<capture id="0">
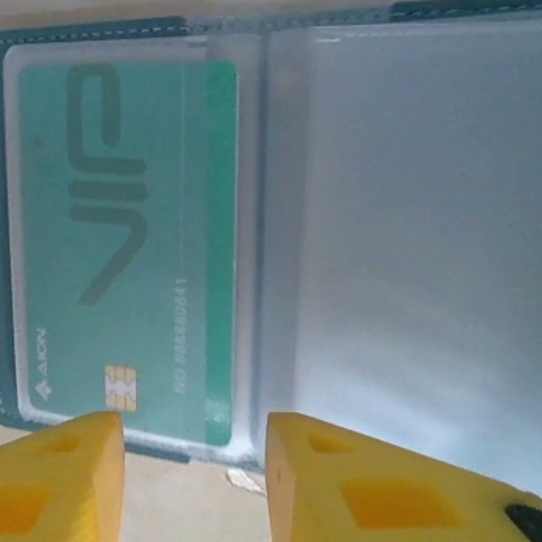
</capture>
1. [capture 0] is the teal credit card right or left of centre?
Left.
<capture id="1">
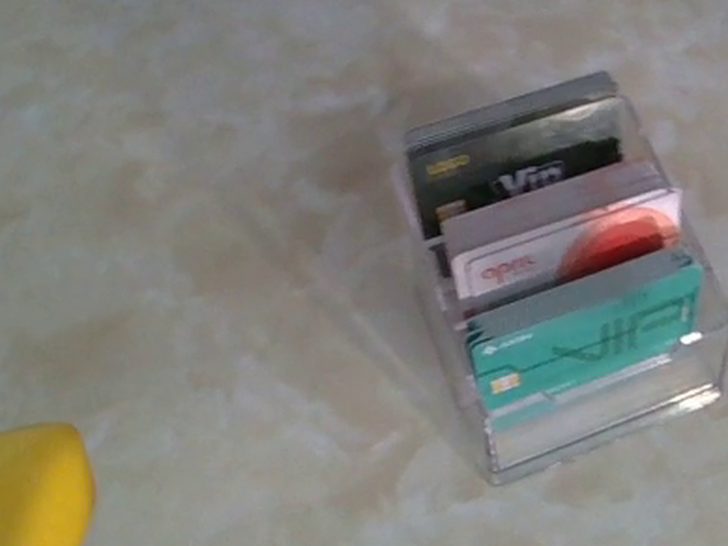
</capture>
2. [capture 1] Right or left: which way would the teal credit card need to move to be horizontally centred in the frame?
Left.
